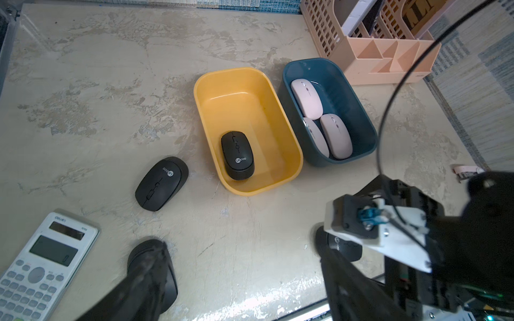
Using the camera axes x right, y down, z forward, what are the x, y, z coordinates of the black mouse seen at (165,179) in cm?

(-14.4, 3.8, 30.7)

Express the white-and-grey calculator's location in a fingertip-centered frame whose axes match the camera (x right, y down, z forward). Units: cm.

(-27.7, 8.7, 16.1)

